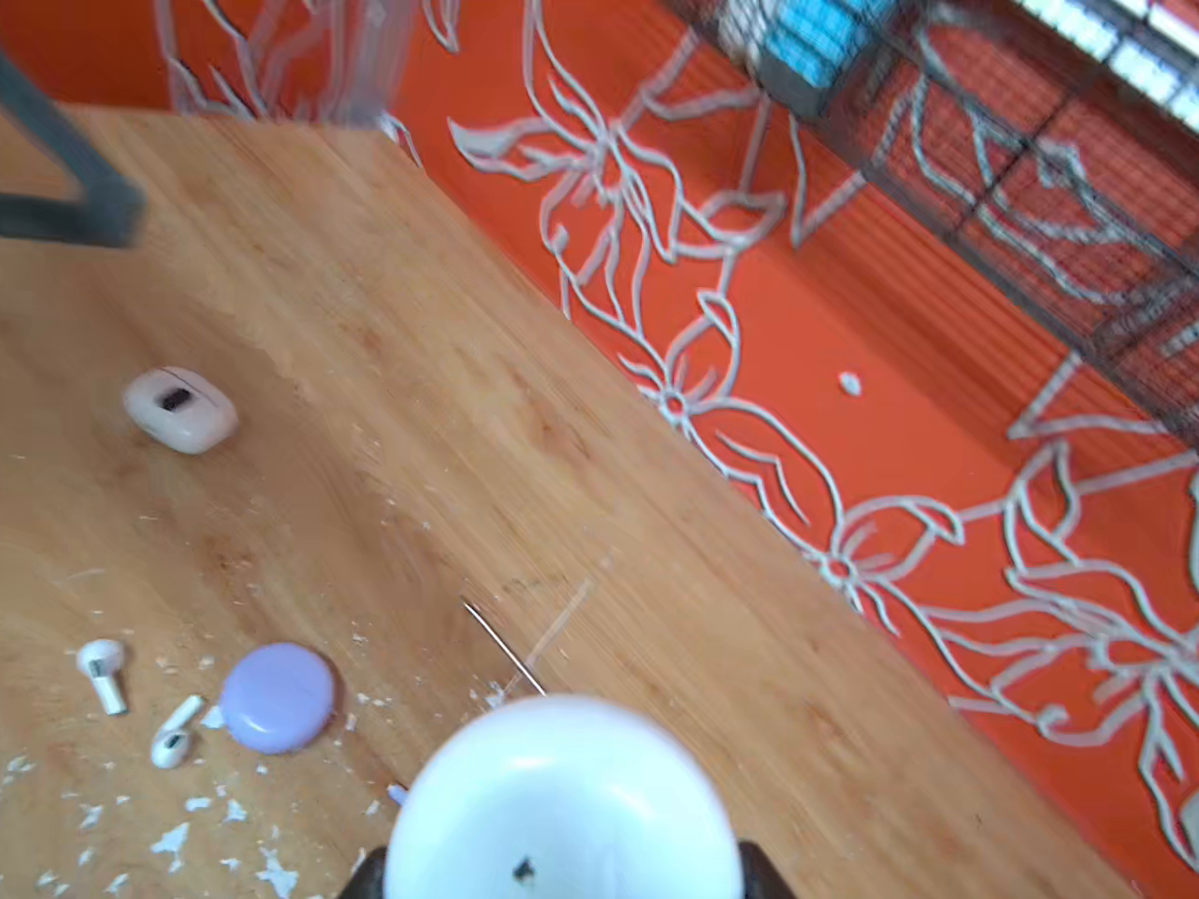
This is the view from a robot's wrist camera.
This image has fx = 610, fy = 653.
Please check if the round lilac case seen at [278, 694]'s width goes beyond 20 millimeters. Reply YES or NO.
YES

Depth of the round lilac case seen at [278, 694] from the viewer? No need to be exact.
285 millimeters

Checking: how far is the white charging case seen at [175, 403] from my camera right now? No need to be exact.
347 millimeters

